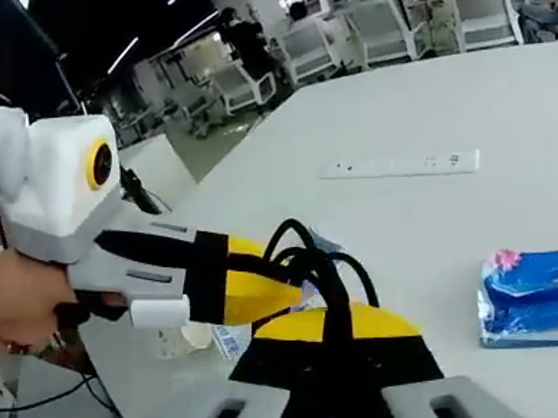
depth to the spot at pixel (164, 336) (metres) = 0.376
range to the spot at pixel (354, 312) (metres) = 0.100
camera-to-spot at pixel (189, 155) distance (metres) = 4.207
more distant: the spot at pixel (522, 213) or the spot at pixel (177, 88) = spot at pixel (177, 88)
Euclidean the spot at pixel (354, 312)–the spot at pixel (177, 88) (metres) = 5.595
